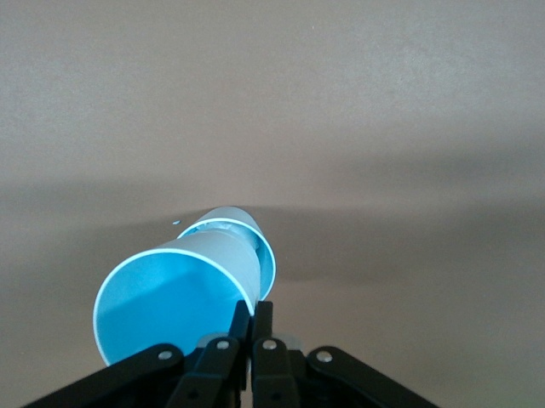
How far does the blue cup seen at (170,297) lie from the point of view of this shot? around 0.198 meters
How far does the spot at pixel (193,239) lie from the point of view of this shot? around 0.174 meters
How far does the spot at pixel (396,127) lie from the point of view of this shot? around 0.299 meters
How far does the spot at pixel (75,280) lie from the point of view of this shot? around 0.312 meters
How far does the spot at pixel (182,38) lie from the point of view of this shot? around 0.270 meters
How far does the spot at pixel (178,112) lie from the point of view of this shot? around 0.283 meters
